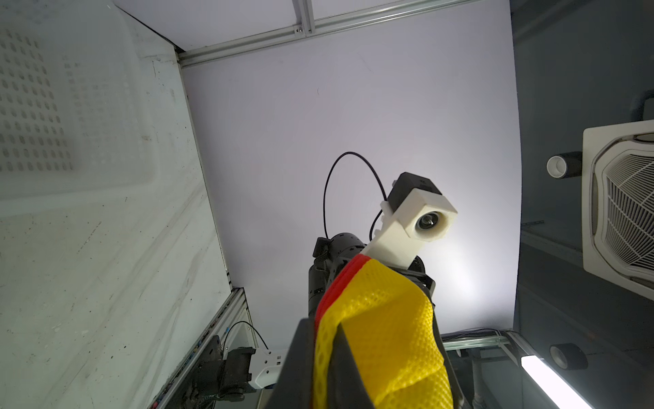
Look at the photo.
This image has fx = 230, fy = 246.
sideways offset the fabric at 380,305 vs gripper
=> That's 2.5 cm to the right.
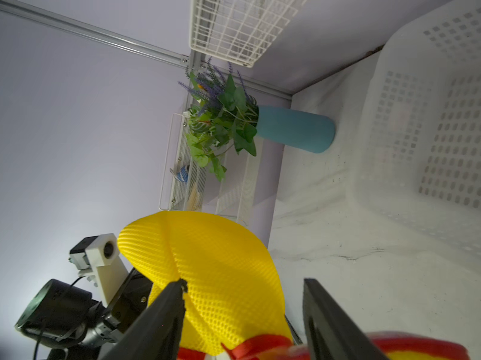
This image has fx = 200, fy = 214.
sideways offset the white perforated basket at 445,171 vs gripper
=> That's 30.5 cm to the right.
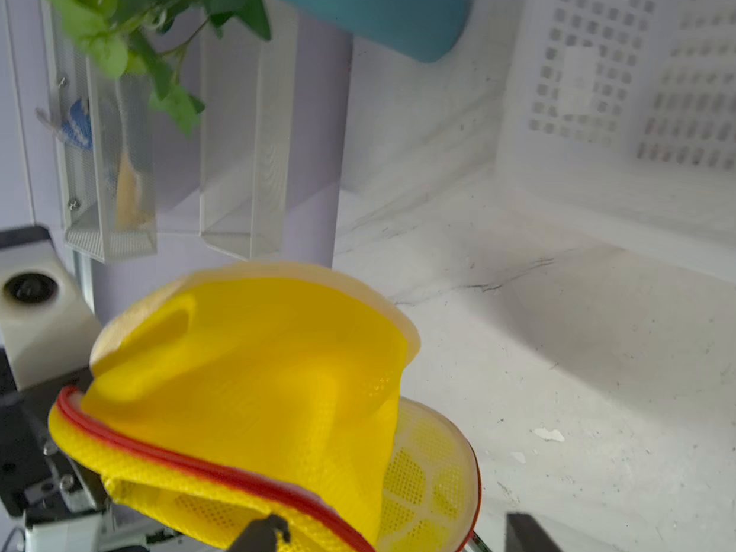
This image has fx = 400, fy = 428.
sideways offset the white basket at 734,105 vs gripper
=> That's 22.1 cm to the right.
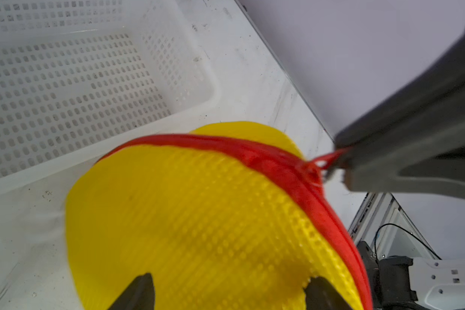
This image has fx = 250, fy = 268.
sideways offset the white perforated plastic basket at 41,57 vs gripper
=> That's 29.3 cm to the left.
